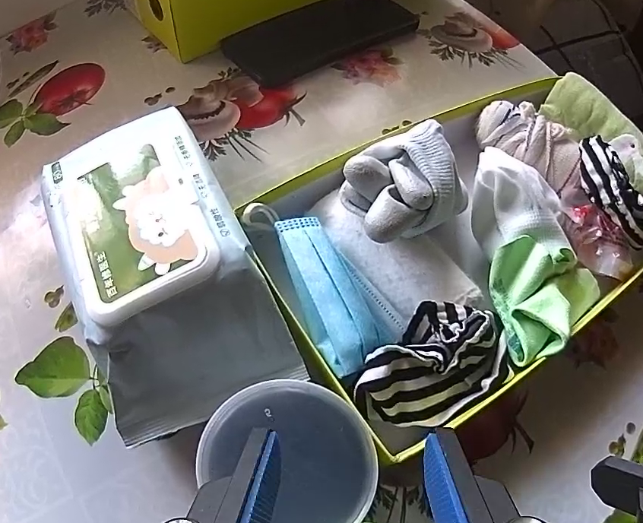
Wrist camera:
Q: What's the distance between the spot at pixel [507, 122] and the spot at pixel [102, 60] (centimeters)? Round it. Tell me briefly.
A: Roughly 34 cm.
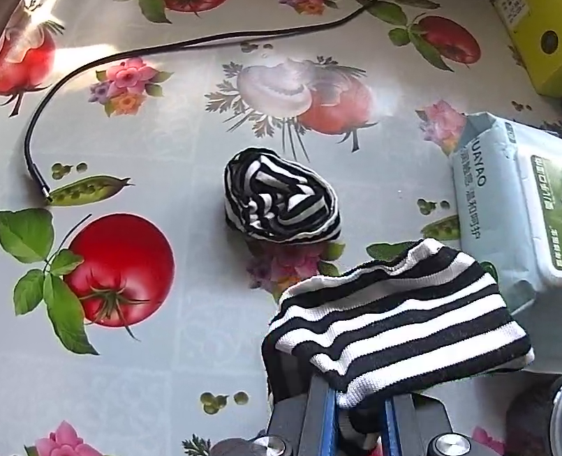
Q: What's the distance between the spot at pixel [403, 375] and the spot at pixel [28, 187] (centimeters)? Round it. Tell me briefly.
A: Roughly 26 cm.
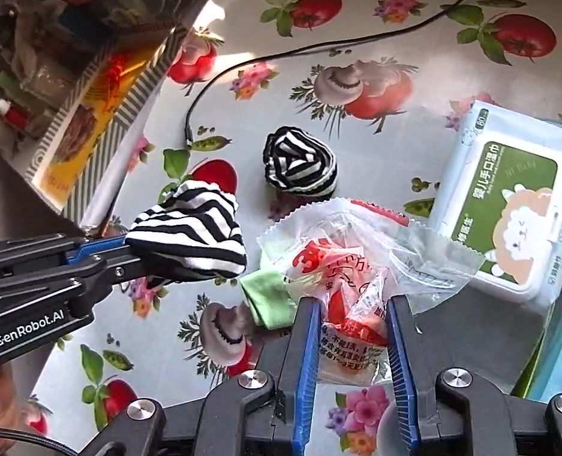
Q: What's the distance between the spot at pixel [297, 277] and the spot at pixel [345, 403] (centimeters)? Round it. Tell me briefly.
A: Roughly 17 cm.
